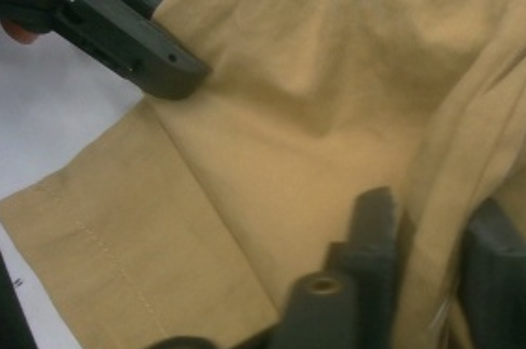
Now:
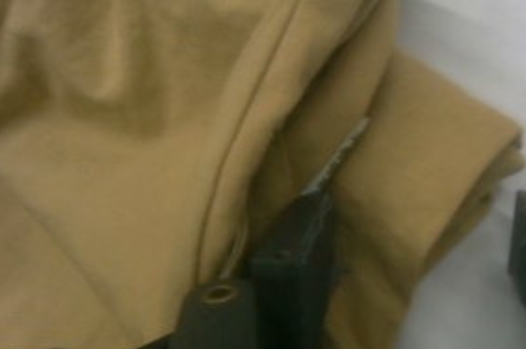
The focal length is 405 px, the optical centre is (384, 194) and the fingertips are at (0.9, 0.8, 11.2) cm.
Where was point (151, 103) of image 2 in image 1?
[327, 102]
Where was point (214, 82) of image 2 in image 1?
[393, 99]
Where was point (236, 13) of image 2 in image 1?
[440, 47]
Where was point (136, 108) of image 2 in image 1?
[314, 104]
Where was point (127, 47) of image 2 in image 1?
[324, 51]
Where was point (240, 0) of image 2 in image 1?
[446, 36]
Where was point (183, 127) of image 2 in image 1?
[348, 129]
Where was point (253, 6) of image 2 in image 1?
[458, 44]
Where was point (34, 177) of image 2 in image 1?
[213, 143]
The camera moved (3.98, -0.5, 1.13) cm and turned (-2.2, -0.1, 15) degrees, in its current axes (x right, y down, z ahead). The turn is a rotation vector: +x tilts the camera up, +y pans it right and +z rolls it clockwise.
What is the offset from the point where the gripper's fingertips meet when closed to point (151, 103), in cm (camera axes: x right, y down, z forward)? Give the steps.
Match in image 1: (327, 102)
Lens distortion: small
With the camera's turn undone = (327, 102) rotated by (2.2, 0.1, -15) degrees = (303, 104)
Disparity in x = 303 - 151 = 152 px
Pixels from centre = 303 - 384 = -81 px
Depth = (focal length · move right - pixels from centre · move ahead) / disparity = (405 · 3.98 - (-81) · 1.13) / 152 = (1611.9 - (-91.53)) / 152 = 1703.43 / 152 = 11.2 cm
Right of the camera = (x - centre x) · depth / focal length = (151 - 384) · 11.2 / 405 = -6.4 cm
Down from the camera = (y - centre y) · depth / focal length = (103 - 194) · 11.2 / 405 = -2.5 cm
Offset = (right, down, depth) - fingertips = (-6.4, -2.5, 11.2) - (0.9, 0.8, 11.2) = (-7.3, -3.3, 0.0) cm
Between the fingers? no
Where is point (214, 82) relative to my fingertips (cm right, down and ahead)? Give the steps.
Match in image 1: (393, 99)
Lens distortion: small
With the camera's turn undone = (393, 99) rotated by (2.2, 0.1, -15) degrees = (367, 83)
Disparity in x = 367 - 214 = 153 px
Pixels from centre = 367 - 384 = -17 px
Depth = (focal length · move right - pixels from centre · move ahead) / disparity = (405 · 3.98 - (-17) · 1.13) / 153 = (1611.9 - (-19.21)) / 153 = 1631.11 / 153 = 10.7 cm
Right of the camera = (x - centre x) · depth / focal length = (214 - 384) · 10.7 / 405 = -4.5 cm
Down from the camera = (y - centre y) · depth / focal length = (82 - 194) · 10.7 / 405 = -3.0 cm
Offset = (right, down, depth) - fingertips = (-4.5, -3.0, 10.7) - (0.9, 0.8, 11.2) = (-5.4, -3.8, -0.5) cm
Between the fingers? no
